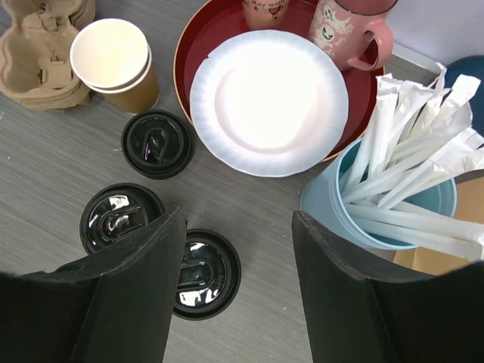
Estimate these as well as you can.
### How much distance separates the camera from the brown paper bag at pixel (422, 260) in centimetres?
33.1 cm

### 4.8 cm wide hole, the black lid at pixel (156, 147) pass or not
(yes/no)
No

